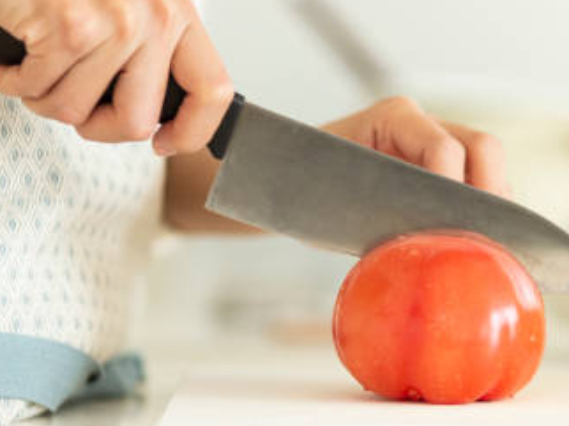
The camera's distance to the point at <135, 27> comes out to 0.68 m.
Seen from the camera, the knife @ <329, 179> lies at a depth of 0.78 m.
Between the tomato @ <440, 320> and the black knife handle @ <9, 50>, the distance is 0.21 m.
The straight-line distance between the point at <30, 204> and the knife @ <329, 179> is 0.13 m.
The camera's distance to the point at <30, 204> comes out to 0.77 m.
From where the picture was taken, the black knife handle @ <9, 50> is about 0.70 m away.
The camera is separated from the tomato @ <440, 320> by 0.72 m.
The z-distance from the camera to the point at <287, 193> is 0.79 m.
